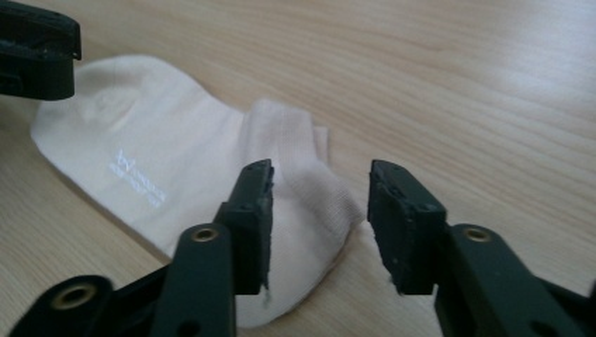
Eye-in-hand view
point [395, 320] depth: 11.7 centimetres
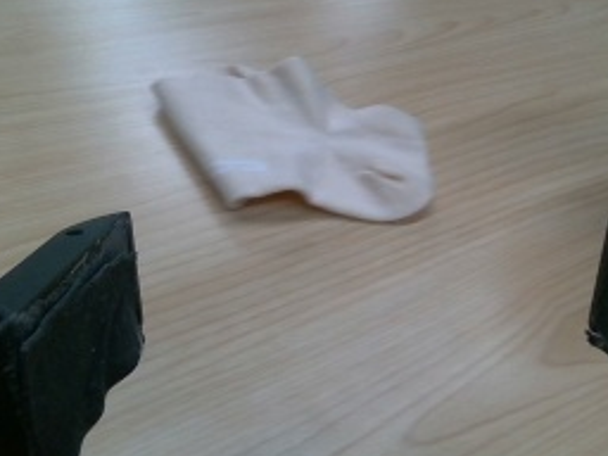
point [181, 255] depth: 18.9 centimetres
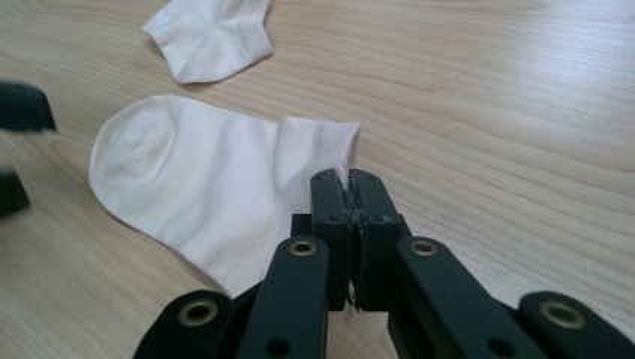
point [363, 38] depth: 21.7 centimetres
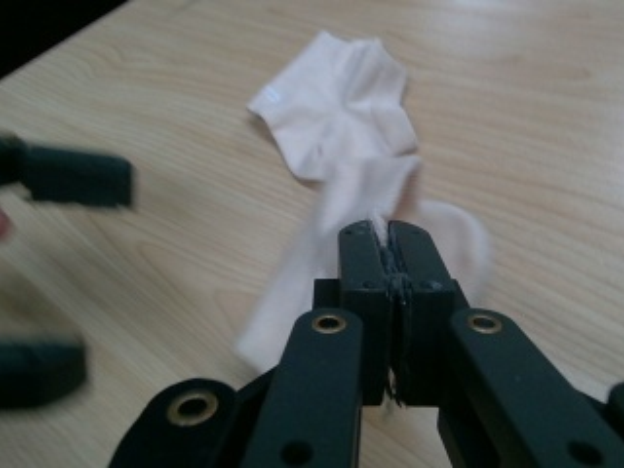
point [293, 151] depth: 24.3 centimetres
